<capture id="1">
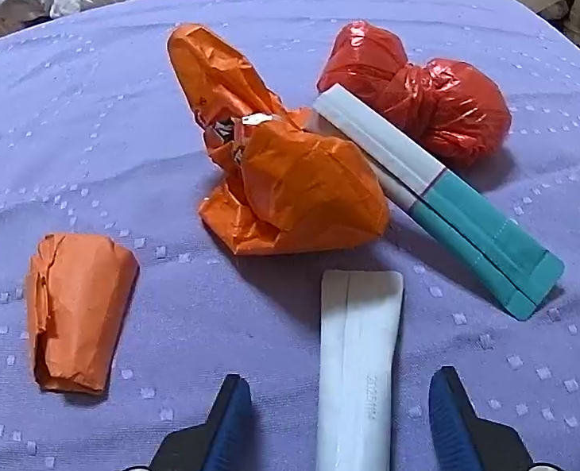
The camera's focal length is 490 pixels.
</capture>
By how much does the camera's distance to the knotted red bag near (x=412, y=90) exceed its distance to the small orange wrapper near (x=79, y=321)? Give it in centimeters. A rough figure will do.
4 cm.

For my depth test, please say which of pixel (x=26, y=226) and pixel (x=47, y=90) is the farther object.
Pixel (x=47, y=90).

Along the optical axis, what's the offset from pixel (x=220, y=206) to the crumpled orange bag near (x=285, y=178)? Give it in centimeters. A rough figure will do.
-4 cm.

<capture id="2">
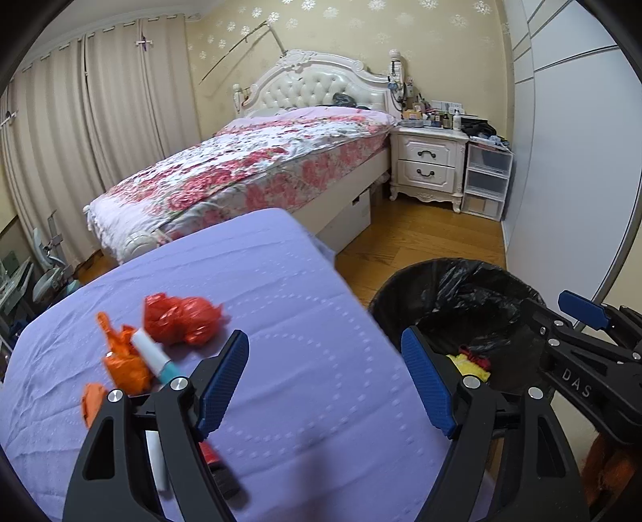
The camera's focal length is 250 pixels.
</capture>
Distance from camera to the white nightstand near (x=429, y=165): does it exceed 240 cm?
No.

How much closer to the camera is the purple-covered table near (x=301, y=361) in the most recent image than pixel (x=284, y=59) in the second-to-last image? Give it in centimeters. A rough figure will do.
7 cm.

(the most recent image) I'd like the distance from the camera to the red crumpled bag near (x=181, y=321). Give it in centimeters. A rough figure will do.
18 cm.

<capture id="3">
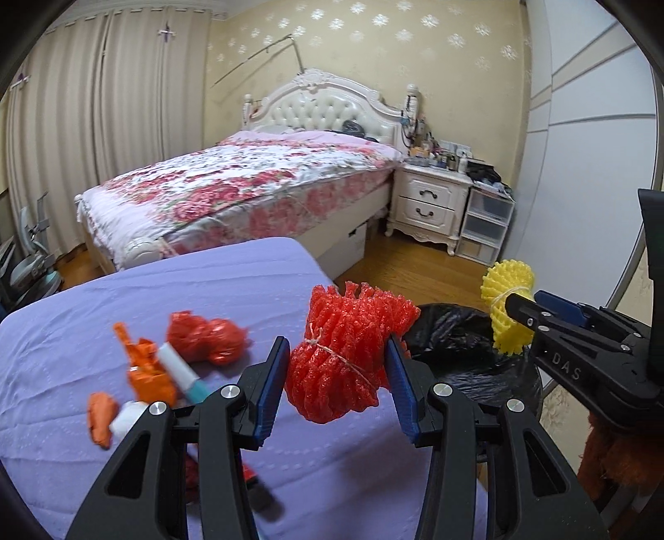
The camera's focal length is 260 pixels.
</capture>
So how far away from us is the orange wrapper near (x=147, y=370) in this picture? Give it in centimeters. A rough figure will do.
15 cm.

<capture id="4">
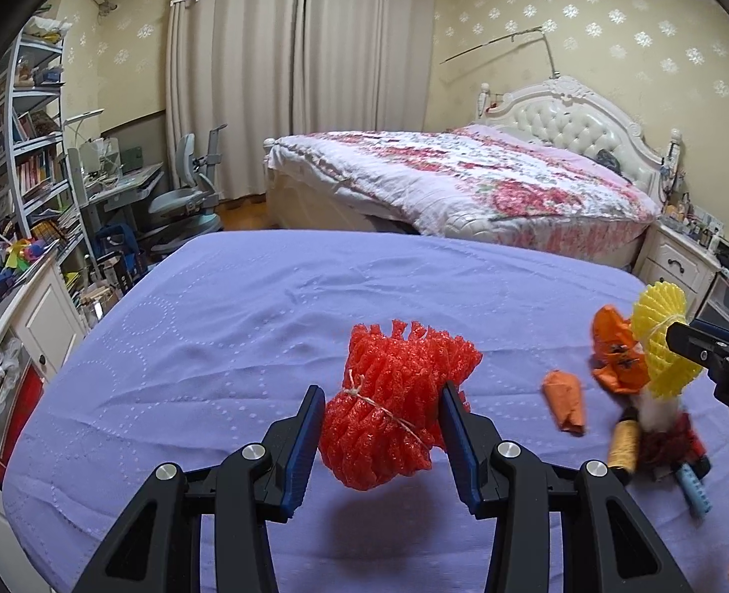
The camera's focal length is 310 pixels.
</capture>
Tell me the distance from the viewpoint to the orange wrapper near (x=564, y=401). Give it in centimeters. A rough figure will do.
18 cm.

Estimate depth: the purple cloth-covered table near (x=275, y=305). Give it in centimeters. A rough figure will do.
30 cm.

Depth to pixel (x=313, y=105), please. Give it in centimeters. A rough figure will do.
228 cm.

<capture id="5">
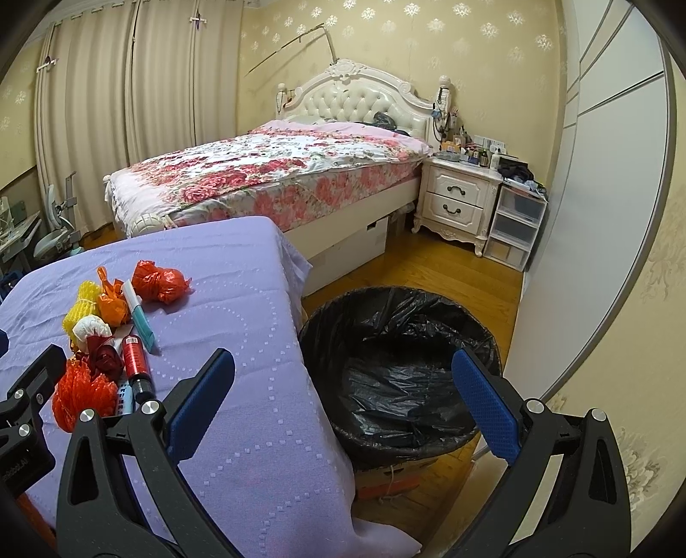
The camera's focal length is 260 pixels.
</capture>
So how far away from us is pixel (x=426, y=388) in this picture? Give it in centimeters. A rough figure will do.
36 cm.

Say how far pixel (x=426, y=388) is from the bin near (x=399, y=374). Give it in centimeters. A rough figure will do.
5 cm.

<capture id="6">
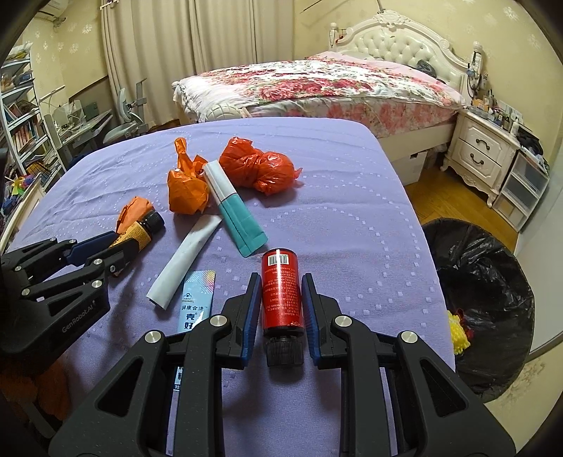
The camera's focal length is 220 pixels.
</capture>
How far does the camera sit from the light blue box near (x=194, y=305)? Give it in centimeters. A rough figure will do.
13 cm.

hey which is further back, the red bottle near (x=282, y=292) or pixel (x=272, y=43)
Pixel (x=272, y=43).

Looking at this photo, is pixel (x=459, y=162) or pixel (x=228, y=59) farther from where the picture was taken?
Pixel (x=228, y=59).

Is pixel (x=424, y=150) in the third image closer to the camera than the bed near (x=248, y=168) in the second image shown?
No.

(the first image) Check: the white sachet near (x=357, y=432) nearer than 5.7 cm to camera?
No.

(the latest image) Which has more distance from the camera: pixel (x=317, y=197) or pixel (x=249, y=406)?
Pixel (x=317, y=197).

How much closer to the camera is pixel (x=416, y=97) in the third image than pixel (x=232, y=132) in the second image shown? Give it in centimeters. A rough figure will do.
36 cm.

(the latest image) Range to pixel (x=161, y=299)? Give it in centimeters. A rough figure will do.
12 cm.

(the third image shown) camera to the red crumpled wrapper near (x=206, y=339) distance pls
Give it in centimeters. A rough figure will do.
20 cm.

